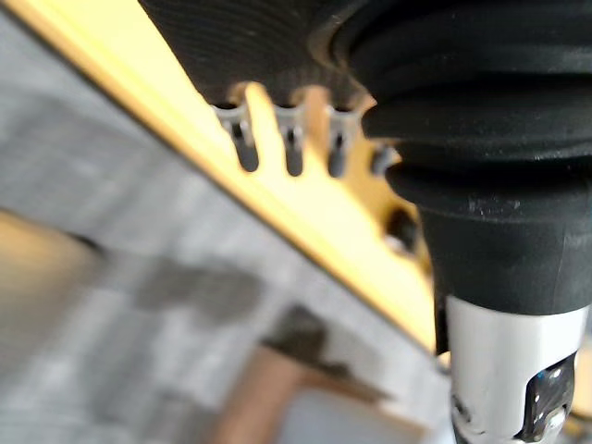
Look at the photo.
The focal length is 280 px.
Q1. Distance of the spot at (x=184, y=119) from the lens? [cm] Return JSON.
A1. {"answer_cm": 39.7}

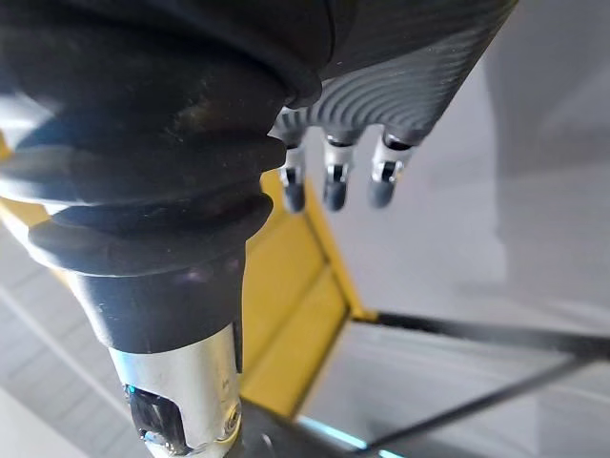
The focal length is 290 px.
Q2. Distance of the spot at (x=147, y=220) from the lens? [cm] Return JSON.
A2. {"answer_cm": 6.3}

